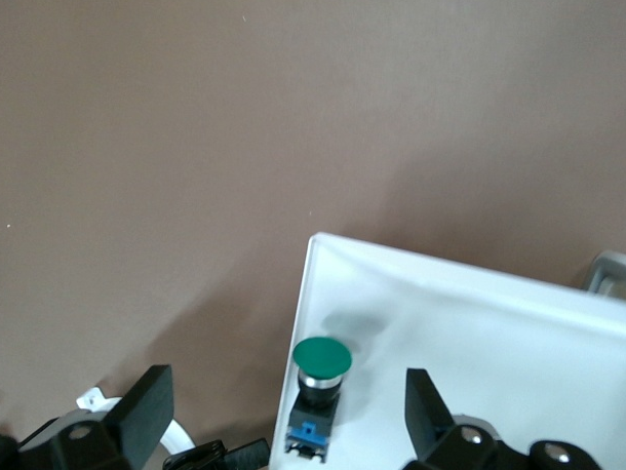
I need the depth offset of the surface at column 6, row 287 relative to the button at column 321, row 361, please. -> around 18.3 cm
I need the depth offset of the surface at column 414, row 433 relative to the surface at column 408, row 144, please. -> around -18.0 cm
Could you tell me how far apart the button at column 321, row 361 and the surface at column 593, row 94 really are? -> around 26.7 cm
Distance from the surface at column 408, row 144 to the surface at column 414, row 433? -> around 23.1 cm
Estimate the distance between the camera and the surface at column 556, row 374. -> around 24.9 cm
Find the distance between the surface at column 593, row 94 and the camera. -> around 27.7 cm
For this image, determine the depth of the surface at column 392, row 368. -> around 27.9 cm
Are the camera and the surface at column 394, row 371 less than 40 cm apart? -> yes
